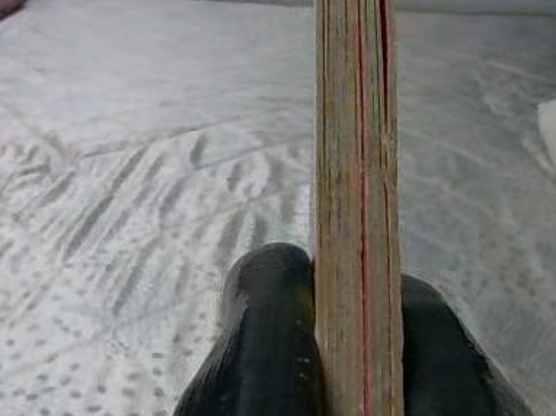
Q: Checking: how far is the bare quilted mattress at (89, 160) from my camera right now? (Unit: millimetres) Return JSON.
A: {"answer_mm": 674}
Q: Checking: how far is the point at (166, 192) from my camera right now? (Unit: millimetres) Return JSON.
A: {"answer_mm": 614}
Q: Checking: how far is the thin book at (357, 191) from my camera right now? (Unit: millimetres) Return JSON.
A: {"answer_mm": 72}
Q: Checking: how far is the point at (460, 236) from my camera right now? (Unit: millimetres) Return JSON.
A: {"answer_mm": 554}
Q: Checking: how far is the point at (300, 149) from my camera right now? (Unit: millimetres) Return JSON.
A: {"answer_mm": 712}
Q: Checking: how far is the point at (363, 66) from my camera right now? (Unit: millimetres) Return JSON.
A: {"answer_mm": 77}
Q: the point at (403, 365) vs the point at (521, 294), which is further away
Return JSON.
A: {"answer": "point at (521, 294)"}
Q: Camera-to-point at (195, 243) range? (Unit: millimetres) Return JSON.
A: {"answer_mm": 533}
